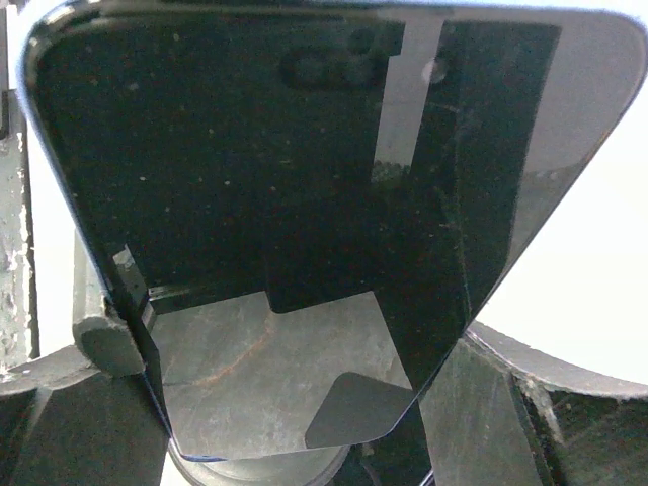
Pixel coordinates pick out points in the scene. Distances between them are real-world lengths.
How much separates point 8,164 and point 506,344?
391 mm

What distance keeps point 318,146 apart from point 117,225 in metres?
0.03

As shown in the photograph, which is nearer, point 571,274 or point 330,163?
point 330,163

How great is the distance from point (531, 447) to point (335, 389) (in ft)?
0.15

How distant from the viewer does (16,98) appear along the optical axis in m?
0.36

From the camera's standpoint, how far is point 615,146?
35.7 cm

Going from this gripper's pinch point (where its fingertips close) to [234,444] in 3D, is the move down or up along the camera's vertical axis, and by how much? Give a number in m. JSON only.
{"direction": "down", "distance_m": 0.037}

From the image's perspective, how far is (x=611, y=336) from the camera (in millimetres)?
302

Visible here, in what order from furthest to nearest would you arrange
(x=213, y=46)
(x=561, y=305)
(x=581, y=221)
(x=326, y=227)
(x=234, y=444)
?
(x=581, y=221), (x=561, y=305), (x=234, y=444), (x=326, y=227), (x=213, y=46)

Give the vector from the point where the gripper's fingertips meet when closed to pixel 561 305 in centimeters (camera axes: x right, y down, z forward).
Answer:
(17.3, 2.6, 16.0)

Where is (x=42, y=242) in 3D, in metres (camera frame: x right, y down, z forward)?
(-0.212, 0.000, 0.316)

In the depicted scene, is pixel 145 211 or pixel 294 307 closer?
pixel 145 211

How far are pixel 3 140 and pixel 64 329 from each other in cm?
17.6

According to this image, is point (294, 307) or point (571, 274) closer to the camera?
point (294, 307)

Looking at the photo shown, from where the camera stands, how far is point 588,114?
6.3cm

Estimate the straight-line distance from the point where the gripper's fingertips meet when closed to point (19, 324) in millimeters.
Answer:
253

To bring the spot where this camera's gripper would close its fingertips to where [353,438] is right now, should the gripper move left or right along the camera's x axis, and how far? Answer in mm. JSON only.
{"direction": "right", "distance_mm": 18}

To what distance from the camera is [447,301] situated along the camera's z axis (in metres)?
0.09

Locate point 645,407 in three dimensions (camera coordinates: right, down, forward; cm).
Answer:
(3.4, 1.7, 4.7)

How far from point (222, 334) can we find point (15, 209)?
0.33 meters

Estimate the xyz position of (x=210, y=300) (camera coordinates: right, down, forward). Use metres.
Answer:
(-0.021, 0.010, 0.078)

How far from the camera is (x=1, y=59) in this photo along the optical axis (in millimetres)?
364

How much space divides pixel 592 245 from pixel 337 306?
307 millimetres

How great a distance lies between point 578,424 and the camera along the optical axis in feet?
0.19

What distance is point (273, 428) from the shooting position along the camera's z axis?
114mm

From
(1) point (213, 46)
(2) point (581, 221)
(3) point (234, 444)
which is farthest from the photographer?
(2) point (581, 221)

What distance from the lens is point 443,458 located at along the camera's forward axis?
0.363 feet
